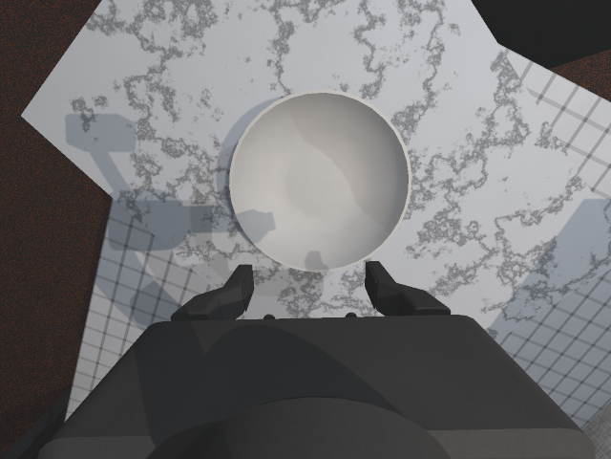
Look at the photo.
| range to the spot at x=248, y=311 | 364 mm |
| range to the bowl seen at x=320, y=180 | 308 mm |
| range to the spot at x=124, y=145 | 305 mm |
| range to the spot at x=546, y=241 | 327 mm |
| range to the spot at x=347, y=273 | 345 mm |
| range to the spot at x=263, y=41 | 273 mm |
